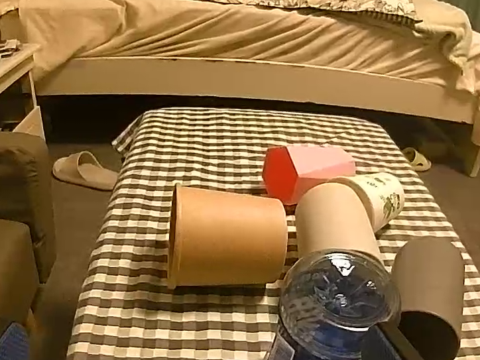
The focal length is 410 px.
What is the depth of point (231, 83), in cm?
134.5
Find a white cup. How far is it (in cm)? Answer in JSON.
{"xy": [380, 192], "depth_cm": 36.7}
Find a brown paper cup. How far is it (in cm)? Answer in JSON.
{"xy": [225, 240], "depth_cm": 30.2}
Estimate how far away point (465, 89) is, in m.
1.259
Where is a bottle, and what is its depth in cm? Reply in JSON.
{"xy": [335, 294], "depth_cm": 20.4}
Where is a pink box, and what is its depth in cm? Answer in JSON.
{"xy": [295, 168], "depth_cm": 40.4}
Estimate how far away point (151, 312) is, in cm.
32.5
